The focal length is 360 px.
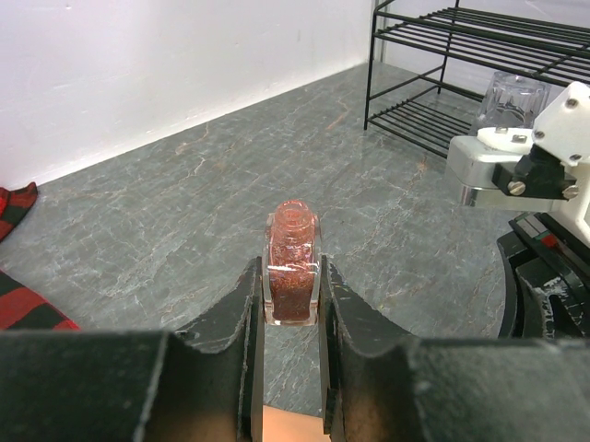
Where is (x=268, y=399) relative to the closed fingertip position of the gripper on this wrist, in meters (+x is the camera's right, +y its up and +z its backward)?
(-0.003, -0.006, 0.099)

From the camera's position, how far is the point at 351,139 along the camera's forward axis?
55.3 cm

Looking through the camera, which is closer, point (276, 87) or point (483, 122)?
point (483, 122)

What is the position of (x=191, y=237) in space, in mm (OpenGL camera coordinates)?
(-124, -17, -411)

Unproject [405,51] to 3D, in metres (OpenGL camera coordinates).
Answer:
(0.229, 0.372, -0.780)

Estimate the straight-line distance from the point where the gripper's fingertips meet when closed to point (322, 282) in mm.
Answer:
25

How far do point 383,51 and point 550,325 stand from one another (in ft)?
2.63

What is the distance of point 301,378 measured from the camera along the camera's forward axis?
7.3 centimetres

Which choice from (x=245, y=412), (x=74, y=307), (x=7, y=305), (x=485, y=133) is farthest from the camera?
(x=74, y=307)

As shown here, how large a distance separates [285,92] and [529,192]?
613 millimetres

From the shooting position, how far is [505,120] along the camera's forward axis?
456 mm

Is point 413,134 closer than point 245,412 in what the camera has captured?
No

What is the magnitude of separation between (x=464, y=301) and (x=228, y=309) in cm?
29.4

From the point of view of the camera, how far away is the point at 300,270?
125mm

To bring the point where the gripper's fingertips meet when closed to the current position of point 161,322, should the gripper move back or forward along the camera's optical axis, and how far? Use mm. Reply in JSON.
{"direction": "forward", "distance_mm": 181}

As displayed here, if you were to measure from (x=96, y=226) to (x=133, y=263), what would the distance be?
9.1cm

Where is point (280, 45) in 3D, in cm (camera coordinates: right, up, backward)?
(-3.6, 33.3, -67.9)

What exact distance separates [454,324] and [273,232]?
0.817ft

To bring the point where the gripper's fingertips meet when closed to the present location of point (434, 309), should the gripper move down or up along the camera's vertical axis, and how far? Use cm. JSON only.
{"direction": "down", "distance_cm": 6.1}

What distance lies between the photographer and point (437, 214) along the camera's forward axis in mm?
419

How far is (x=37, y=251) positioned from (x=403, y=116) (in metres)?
0.54

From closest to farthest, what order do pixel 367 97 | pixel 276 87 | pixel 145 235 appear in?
1. pixel 145 235
2. pixel 367 97
3. pixel 276 87

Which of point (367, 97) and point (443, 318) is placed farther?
point (367, 97)

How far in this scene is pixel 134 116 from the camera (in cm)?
56.8

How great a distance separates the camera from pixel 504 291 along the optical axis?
0.34 m

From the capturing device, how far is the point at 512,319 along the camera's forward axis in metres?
0.20

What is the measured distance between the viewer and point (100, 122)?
54.1cm
